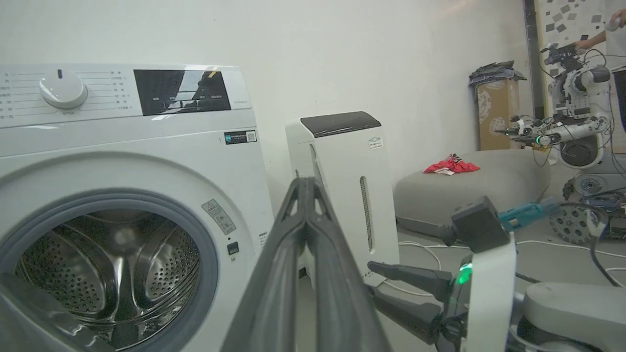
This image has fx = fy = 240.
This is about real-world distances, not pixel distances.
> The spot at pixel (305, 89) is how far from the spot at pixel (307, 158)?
about 45.8 centimetres
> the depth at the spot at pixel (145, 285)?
about 43.0 centimetres
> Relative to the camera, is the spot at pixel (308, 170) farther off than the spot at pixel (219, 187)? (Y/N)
Y
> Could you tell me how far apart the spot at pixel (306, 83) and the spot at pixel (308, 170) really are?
about 51.1 centimetres
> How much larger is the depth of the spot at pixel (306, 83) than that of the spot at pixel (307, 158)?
about 30.1 centimetres
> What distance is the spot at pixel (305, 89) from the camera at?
about 114.0 centimetres
